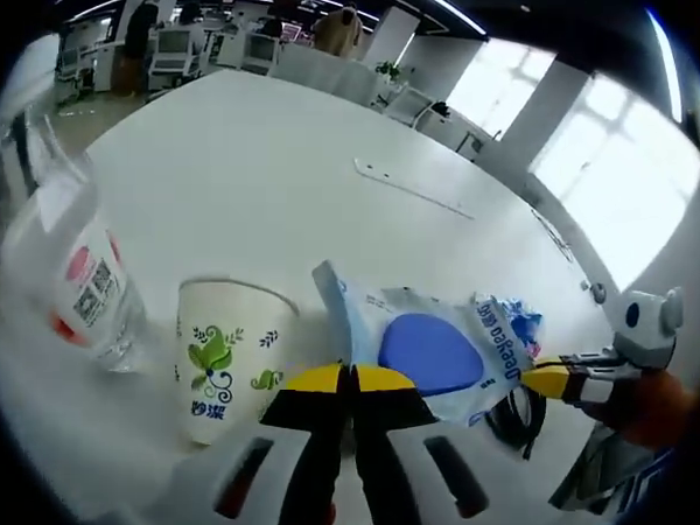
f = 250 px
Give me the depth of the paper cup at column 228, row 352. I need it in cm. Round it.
9 cm.
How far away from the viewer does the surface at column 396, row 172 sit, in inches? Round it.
18 in.
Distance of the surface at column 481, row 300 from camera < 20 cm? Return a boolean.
False
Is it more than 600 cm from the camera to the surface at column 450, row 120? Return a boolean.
False
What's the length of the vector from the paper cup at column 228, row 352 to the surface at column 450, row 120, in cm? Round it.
377 cm.
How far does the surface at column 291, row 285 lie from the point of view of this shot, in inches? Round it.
8 in.
